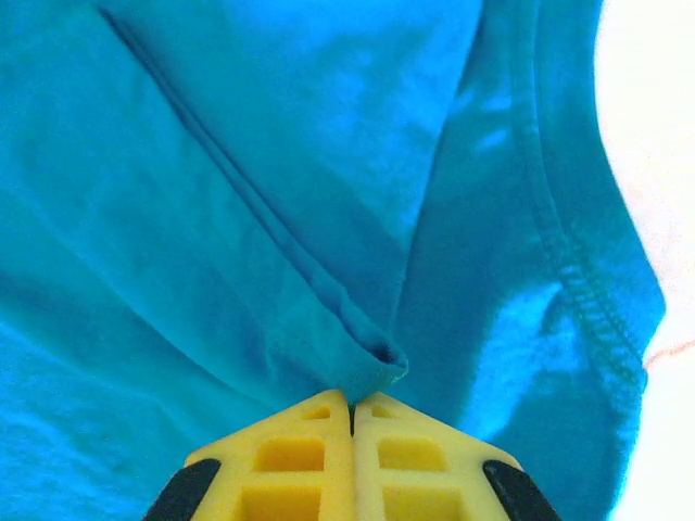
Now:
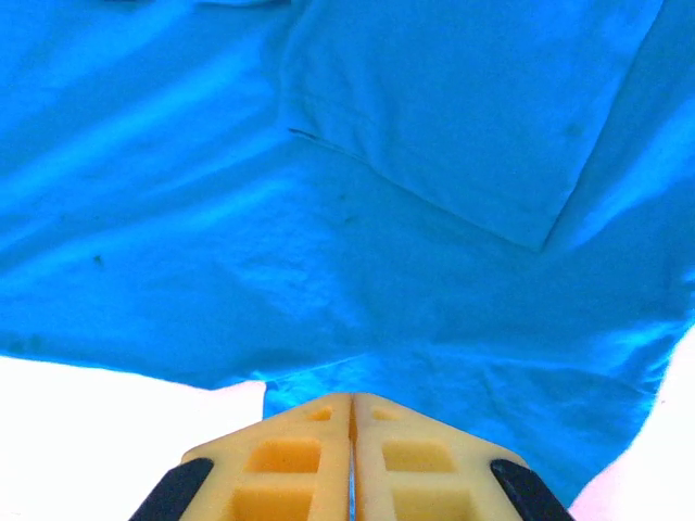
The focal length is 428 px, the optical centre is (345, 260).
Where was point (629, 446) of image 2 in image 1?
out of view
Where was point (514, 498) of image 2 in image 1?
on the gripper
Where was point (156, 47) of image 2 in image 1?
out of view
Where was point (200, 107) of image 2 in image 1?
out of view
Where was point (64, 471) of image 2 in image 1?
out of view
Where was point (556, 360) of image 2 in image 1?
out of view
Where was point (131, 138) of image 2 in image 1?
out of view
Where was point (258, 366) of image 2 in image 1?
out of view
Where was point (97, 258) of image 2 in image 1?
out of view
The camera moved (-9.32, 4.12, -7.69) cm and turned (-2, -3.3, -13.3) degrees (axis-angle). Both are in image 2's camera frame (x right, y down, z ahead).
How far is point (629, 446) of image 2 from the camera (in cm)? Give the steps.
Same point in image 1: out of view, so can't triangulate
Depth ~ 21.7 cm
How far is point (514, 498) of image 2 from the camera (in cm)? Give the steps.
Same point in image 1: it moves with the camera, so can't triangulate
Depth ~ 5.5 cm
